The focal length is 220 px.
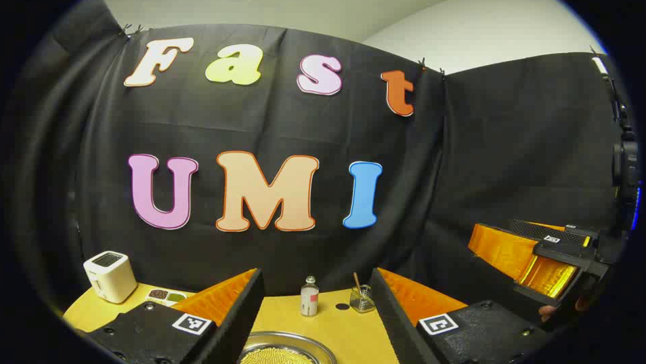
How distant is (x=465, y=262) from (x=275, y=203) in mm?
806

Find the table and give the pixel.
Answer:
(359,346)

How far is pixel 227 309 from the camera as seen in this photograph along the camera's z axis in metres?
0.087

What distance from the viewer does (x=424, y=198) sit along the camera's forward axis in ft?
3.075

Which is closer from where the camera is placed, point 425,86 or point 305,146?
point 305,146

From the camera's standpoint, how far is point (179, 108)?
25.00 inches

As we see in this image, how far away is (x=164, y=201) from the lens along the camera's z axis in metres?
0.628

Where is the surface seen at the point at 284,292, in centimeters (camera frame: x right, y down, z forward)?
(-14.9, 50.0, 75.1)

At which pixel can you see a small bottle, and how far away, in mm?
(309, 297), 593 mm

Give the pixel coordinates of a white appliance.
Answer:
[109, 276]

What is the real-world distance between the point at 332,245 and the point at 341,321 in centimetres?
33.9

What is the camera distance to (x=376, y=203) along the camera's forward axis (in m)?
0.864

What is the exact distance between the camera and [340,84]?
2.682 feet

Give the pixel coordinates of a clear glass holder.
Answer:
(363, 298)

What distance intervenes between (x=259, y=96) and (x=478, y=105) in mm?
937

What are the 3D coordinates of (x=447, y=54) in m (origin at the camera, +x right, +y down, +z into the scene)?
(0.739, -0.832, 0.898)

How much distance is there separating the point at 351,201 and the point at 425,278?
583 mm

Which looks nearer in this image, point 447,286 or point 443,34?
point 447,286

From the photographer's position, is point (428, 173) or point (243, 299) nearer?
point (243, 299)

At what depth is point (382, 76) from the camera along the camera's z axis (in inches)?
34.12

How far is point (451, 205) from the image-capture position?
0.826 m
